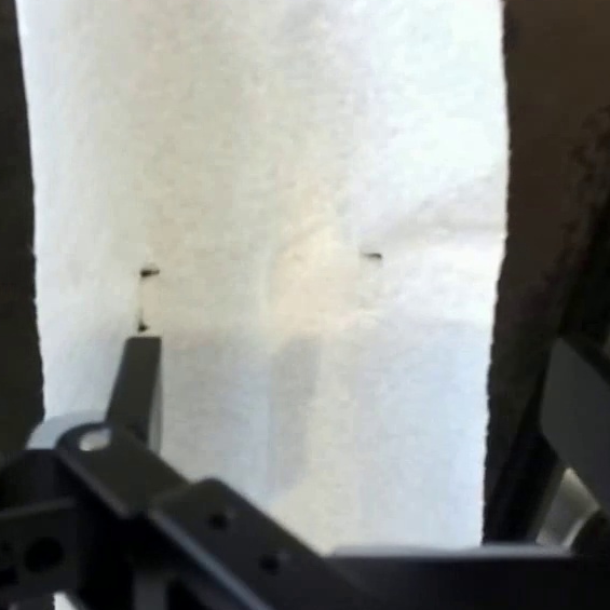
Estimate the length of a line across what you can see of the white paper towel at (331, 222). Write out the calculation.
Physical size ~ 10.3 cm
Edge pixels: (37, 222), (503, 222)
Size in pixels = 503 - 37 = 466 px
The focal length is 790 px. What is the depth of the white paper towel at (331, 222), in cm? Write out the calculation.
Depth = focal length * physical size / size in pixels = 790 * 10.3 / 466 = 17.5 cm
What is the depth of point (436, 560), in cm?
9.5
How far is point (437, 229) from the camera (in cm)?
17.7
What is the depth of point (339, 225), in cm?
17.8
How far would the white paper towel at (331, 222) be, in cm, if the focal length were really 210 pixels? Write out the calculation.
Depth = focal length * physical size / size in pixels = 210 * 10.3 / 466 = 4.6 cm
